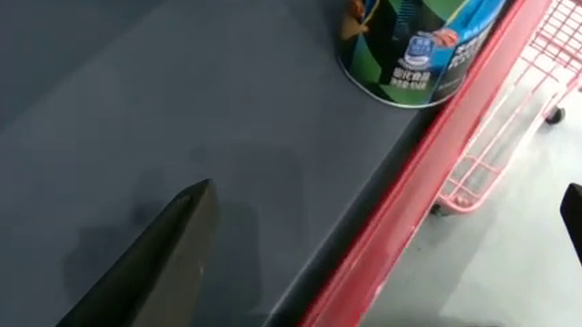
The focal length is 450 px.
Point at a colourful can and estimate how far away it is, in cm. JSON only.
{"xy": [424, 7], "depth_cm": 16.3}
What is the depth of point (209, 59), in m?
0.209
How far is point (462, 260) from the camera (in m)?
1.248
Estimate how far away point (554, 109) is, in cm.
143.0
